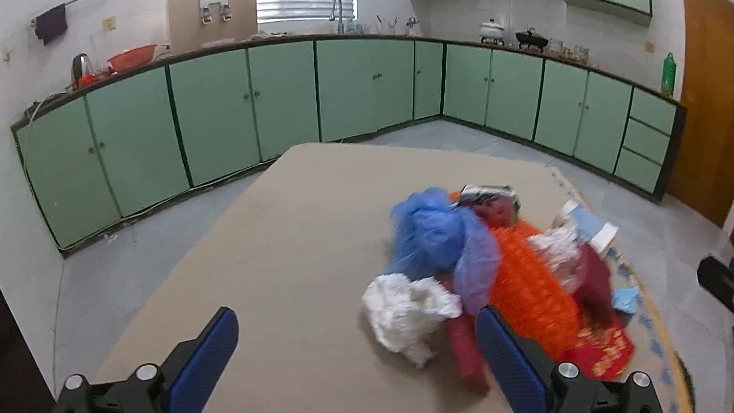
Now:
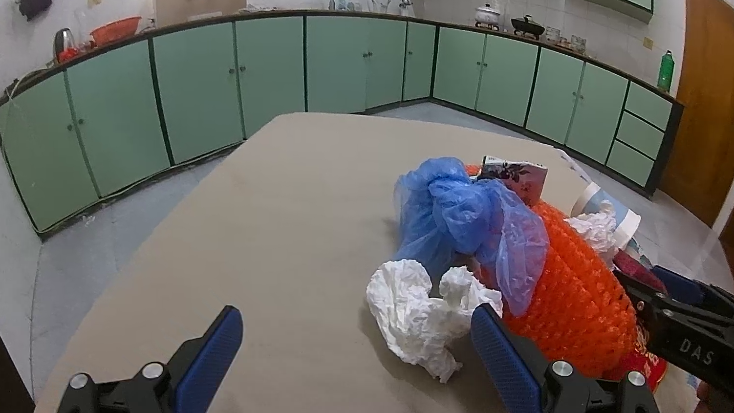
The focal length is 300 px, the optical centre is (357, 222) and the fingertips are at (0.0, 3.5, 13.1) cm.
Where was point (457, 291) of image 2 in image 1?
[420, 295]
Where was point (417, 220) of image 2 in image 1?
[405, 242]
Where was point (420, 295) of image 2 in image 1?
[404, 300]
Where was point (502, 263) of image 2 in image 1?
[460, 274]
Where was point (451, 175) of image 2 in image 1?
[429, 206]
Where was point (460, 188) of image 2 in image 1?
[435, 217]
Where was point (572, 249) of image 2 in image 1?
[524, 263]
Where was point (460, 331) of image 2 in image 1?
[430, 326]
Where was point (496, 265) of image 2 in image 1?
[454, 276]
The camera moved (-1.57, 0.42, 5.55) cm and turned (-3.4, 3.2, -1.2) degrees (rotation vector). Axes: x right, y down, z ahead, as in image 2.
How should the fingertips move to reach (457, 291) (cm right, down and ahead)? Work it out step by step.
Match in image 1: (420, 295)
Lens distortion: small
Corrected for the turn = (420, 295) rotated by (3.4, -3.2, 1.2) degrees = (401, 277)
Shift in x = 401 - 457 = -56 px
Pixels from centre = 401 - 357 = 44 px
Depth = (focal length · move right - pixels from centre · move ahead) / shift = (300 · (-1.57) - 44 · 5.55) / (-56) = (-471 - 244.2) / (-56) = -715.2 / (-56) = 12.8 cm
Right of the camera ≈ 4.5 cm
Down from the camera ≈ 3.1 cm
From the fingertips = (right, down, depth) - fingertips = (4.5, 3.1, 12.8) - (0.0, 3.5, 13.1) = (4.5, -0.4, -0.3) cm
If I closed now, would that point be between the fingertips? maybe
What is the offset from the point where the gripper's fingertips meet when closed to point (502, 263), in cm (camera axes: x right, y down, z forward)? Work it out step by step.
Match in image 1: (460, 274)
Lens distortion: too large to triangulate
Estimated depth ≈ 13.7 cm
Right of the camera ≈ 7.3 cm
Down from the camera ≈ 2.0 cm
From the fingertips = (right, down, depth) - fingertips = (7.3, 2.0, 13.7) - (0.0, 3.5, 13.1) = (7.3, -1.5, 0.6) cm
If I closed now, would that point be between the fingertips? no
